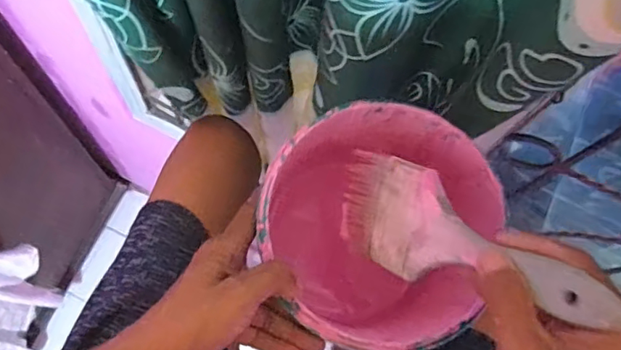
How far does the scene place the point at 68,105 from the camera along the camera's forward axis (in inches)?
60.52

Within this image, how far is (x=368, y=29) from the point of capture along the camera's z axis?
395mm

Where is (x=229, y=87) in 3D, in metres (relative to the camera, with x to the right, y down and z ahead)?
(-0.084, -0.091, 0.574)

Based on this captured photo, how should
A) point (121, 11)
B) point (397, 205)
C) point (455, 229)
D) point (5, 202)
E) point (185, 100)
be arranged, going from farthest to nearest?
point (5, 202) > point (185, 100) > point (121, 11) > point (397, 205) > point (455, 229)

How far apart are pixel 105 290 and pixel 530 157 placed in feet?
1.792

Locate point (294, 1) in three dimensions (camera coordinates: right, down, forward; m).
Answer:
(-0.017, -0.177, 0.570)

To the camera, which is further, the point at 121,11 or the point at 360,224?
the point at 121,11

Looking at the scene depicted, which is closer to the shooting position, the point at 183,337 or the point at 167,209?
the point at 183,337

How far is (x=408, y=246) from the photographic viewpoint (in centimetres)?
36.3

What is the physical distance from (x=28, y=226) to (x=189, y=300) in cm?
146.8

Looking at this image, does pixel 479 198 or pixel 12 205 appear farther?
pixel 12 205

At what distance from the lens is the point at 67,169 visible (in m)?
1.628

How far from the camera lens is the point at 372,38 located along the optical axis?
40.3cm

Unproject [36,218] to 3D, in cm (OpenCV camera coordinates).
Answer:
(-81.2, 12.8, 159.3)

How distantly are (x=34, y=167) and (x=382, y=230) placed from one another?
4.571 ft

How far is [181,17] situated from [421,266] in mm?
318

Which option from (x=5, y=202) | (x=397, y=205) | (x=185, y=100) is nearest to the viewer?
(x=397, y=205)

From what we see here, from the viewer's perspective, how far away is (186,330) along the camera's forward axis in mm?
301

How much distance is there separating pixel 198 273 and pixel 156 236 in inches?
6.10

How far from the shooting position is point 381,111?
1.291ft

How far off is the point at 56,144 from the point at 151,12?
1.214m

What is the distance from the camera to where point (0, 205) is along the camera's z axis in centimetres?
144.6

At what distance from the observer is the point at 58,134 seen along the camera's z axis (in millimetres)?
1548
